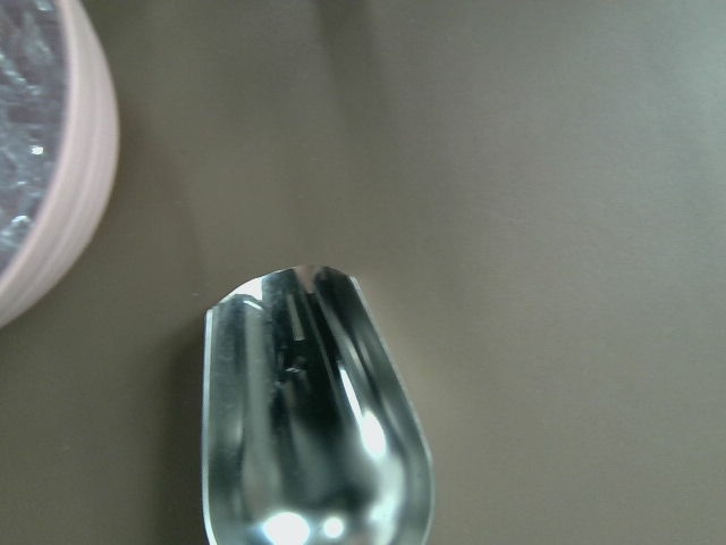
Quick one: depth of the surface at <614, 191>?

around 26.1 cm

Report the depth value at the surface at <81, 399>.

around 27.0 cm

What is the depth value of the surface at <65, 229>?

around 19.7 cm

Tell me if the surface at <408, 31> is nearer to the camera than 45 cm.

yes

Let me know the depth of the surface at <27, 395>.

around 27.1 cm

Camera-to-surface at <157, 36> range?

around 27.1 cm

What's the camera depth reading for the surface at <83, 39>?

around 19.2 cm

